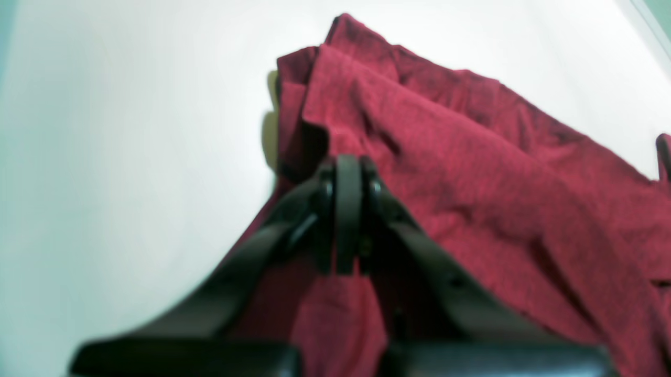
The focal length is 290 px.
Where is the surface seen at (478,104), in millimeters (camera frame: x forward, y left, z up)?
(228, -110, 70)

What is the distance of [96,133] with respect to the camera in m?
0.15

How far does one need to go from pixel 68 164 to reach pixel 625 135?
0.48 m

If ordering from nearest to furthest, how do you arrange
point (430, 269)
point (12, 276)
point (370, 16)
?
point (430, 269) < point (12, 276) < point (370, 16)

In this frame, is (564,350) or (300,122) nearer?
(564,350)

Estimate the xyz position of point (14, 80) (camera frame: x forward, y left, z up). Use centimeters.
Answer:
(14.5, 17.1, 5.8)

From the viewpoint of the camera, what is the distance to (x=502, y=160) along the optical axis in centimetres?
19.0

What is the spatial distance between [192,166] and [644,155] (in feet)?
1.45

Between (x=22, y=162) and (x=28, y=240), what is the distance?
4.0cm

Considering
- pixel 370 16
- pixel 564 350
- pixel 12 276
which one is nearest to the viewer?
pixel 564 350

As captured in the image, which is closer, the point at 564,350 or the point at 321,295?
the point at 564,350

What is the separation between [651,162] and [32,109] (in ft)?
1.74

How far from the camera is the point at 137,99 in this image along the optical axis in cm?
16.2

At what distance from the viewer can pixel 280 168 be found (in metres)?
0.17

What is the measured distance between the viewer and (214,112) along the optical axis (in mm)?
174

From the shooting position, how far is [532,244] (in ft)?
0.71

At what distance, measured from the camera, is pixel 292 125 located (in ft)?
0.55

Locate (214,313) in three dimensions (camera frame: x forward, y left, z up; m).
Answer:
(0.053, 0.024, -0.023)

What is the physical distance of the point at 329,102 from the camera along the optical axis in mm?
170

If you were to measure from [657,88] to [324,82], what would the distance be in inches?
17.73

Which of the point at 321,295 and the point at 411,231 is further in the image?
the point at 321,295

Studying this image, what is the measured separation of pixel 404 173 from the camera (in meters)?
0.18

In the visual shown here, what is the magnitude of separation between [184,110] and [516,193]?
0.22 metres
